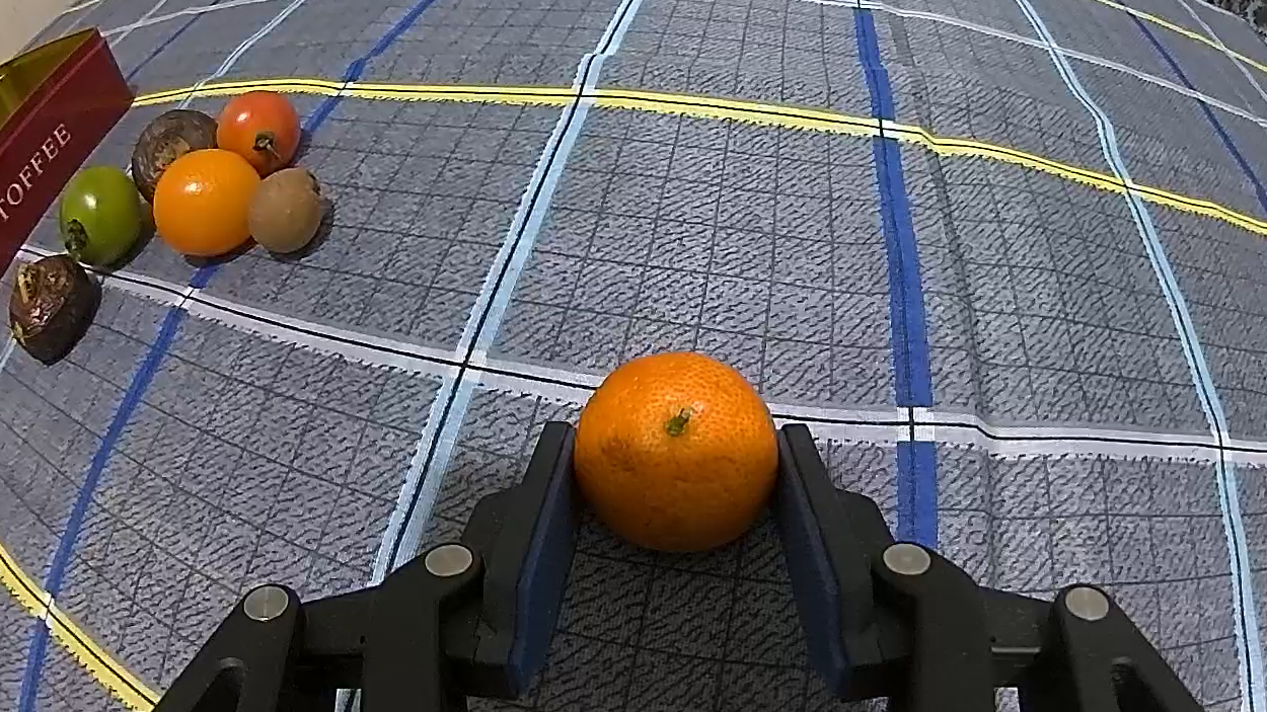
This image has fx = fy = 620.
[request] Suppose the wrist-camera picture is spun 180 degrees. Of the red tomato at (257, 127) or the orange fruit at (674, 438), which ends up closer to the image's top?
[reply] the orange fruit
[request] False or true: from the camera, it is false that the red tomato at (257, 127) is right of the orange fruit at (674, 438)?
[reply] true
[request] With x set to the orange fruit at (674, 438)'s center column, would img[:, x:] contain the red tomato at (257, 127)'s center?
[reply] no
